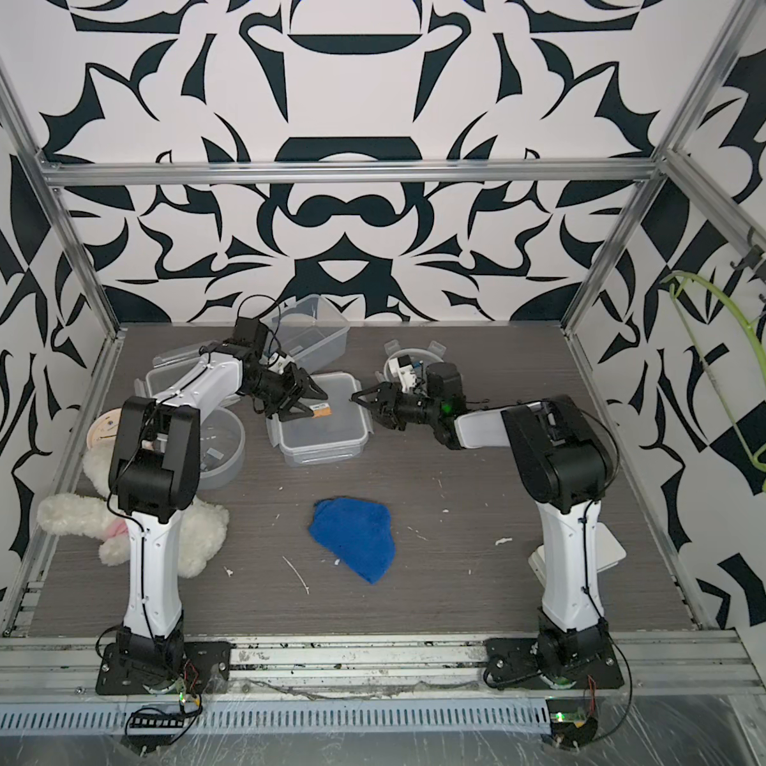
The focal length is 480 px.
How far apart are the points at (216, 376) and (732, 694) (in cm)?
91.1
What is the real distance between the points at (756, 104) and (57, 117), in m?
1.175
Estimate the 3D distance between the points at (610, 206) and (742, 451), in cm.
55.8
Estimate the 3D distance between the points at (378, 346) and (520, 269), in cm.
38.4
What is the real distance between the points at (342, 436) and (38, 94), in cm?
81.9
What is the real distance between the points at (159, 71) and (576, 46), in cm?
69.7
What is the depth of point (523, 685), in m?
0.713
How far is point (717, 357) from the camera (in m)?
0.819
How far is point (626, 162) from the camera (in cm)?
94.4
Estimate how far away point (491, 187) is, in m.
0.991
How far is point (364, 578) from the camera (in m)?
0.836
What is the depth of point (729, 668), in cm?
76.5
